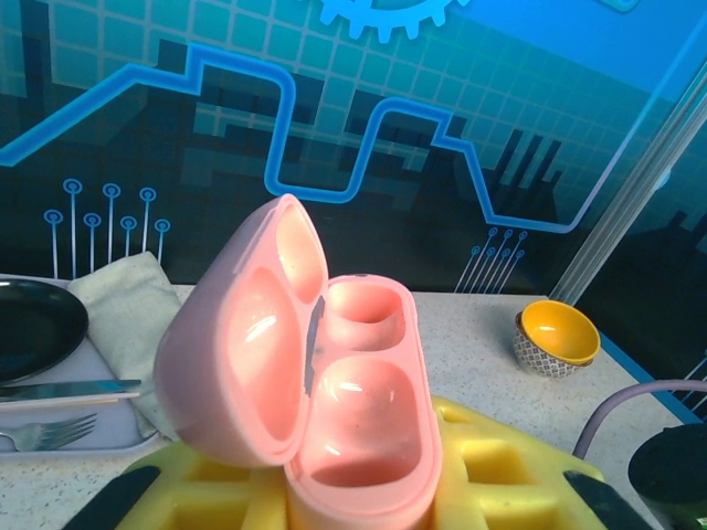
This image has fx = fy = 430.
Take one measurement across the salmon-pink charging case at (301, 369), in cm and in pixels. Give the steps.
Actual size ≈ 4.3 cm
Edge pixels: (197, 285), (438, 479)
Size in the image = sqrt((438 - 197)^2 + (479 - 285)^2) = 309 px
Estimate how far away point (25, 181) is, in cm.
44.1
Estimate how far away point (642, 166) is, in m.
0.762
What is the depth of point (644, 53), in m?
0.637
